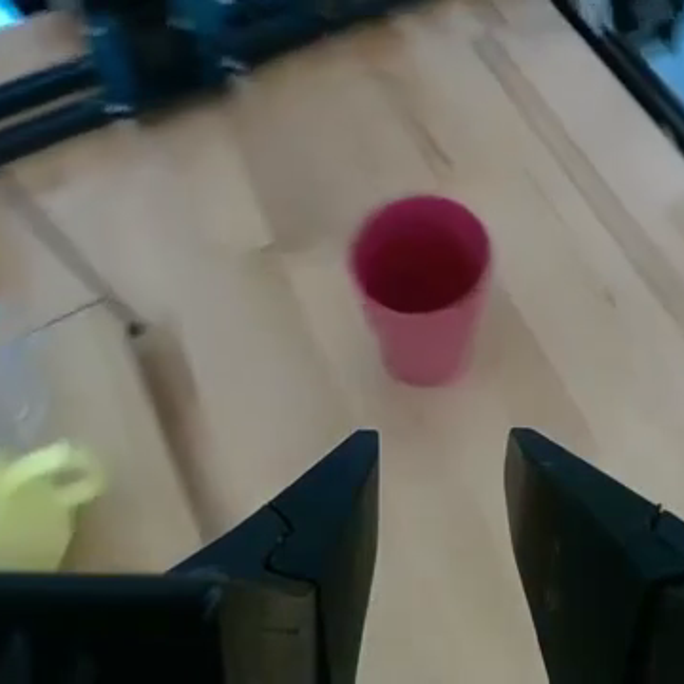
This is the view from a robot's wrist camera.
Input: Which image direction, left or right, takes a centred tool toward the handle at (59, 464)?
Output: Left.
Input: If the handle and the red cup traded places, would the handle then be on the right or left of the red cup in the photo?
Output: Right.
